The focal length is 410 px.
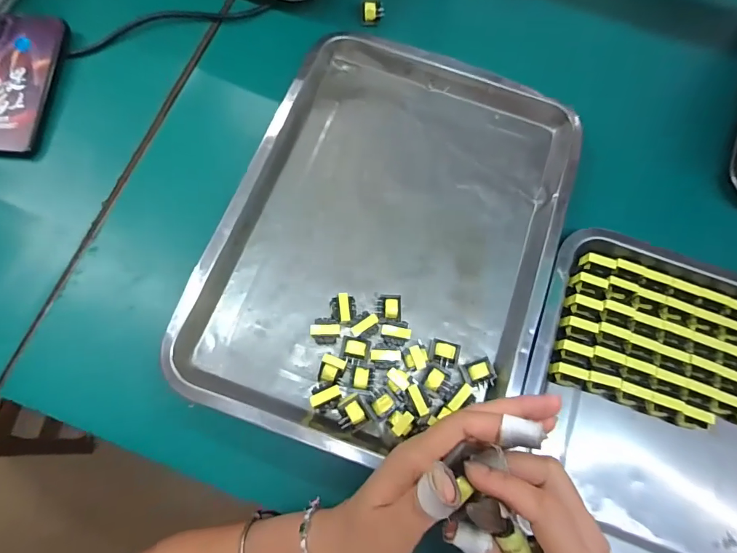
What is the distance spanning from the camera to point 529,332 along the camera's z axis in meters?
0.339

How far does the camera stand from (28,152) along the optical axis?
40.2cm

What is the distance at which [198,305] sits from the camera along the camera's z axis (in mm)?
339

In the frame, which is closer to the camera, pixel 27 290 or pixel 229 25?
pixel 27 290

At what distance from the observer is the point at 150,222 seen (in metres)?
0.393

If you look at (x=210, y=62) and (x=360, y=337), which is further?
(x=210, y=62)

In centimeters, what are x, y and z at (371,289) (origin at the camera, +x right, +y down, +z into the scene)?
(0.3, 1.2, 37.0)

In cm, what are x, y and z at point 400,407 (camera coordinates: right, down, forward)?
(2.5, 10.2, 31.9)

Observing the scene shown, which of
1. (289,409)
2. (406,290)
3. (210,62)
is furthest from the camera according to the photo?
(210,62)

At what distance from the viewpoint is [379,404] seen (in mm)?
320

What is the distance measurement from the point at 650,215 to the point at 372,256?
695mm

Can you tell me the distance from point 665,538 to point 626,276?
20.5cm

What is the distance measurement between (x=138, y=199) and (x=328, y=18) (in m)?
0.285

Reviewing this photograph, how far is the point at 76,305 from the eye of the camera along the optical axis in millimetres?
359

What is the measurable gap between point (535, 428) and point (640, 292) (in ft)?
0.696

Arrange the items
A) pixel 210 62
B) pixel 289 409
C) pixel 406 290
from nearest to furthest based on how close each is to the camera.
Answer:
1. pixel 289 409
2. pixel 406 290
3. pixel 210 62

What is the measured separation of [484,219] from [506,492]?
0.791ft

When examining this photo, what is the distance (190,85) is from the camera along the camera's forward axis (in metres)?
0.421

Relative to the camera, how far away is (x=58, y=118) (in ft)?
1.370

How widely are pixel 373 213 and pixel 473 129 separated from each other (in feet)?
0.441

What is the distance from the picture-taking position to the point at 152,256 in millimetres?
390

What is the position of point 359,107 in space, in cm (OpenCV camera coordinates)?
(-0.9, -17.0, 41.0)

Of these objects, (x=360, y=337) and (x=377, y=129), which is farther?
(x=377, y=129)
